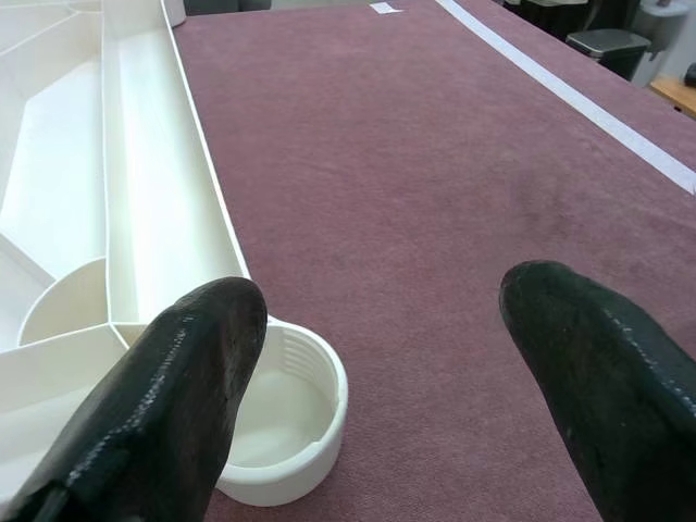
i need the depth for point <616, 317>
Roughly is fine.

7 centimeters

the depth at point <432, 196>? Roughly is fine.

30 centimeters

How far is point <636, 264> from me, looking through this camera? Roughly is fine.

26 centimeters

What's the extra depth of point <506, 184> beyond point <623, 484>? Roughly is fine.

25 centimeters

